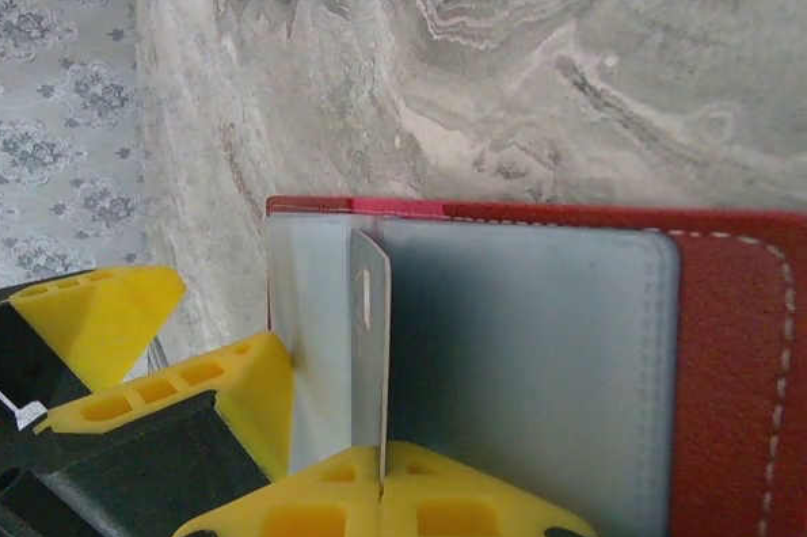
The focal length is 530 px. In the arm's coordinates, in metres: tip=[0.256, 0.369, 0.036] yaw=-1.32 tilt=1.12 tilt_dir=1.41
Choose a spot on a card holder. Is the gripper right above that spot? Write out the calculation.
Card holder: at (739, 392)
Where the gripper would land: (432, 457)
Gap right in the image ≈ 0.051 m
Gap up in the image ≈ 0.024 m
Image right, in the arm's axes = (cos(yaw), sin(yaw)) = (cos(-1.32), sin(-1.32)) = (0.248, -0.969)
Image up, in the arm's axes = (-sin(yaw), cos(yaw)) = (0.969, 0.248)
Move = gap right × image right + gap up × image up = 0.051 × (0.248, -0.969) + 0.024 × (0.969, 0.248) = (0.036, -0.043) m
New position = tip + move = (0.256, 0.369) + (0.036, -0.043) = (0.292, 0.326) m
Distance to move = √(0.036² + (-0.043)²) = 0.056 m
Lined up (within 0.02 m)? 0.056 ≥ 0.02, so no
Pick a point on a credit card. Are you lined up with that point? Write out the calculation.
Credit card: at (370, 351)
Where the gripper would land: (432, 457)
Gap right in the image ≈ -0.014 m
Gap up in the image ≈ 0.018 m
Image right, in the arm's axes = (cos(yaw), sin(yaw)) = (cos(-1.32), sin(-1.32)) = (0.248, -0.969)
Image up, in the arm's axes = (-sin(yaw), cos(yaw)) = (0.969, 0.248)
Move = gap right × image right + gap up × image up = -0.014 × (0.248, -0.969) + 0.018 × (0.969, 0.248) = (0.014, 0.018) m
New position = tip + move = (0.256, 0.369) + (0.014, 0.018) = (0.270, 0.387) m
Distance to move = √(0.014² + 0.018²) = 0.023 m
Lined up (within 0.02 m)? 0.023 ≥ 0.02, so no
